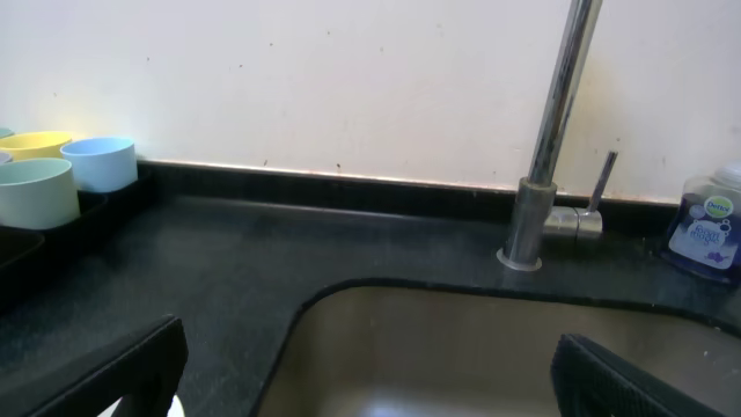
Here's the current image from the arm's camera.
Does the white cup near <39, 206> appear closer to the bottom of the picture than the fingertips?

No.

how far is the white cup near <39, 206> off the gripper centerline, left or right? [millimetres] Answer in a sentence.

Lining my fingers up with the white cup near <39, 206> takes a sideways move of 330 millimetres to the left.

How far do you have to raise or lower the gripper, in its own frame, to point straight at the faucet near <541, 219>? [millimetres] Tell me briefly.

You'd move 112 millimetres down.

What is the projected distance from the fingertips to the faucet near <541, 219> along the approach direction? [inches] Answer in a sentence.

Only counting the approach direction, the faucet near <541, 219> is forward of the fingertip plane by 10.6 inches.

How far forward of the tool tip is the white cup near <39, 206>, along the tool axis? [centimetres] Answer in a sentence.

Along the tool axis, the white cup near <39, 206> sits beyond the tool tip by 25.4 centimetres.

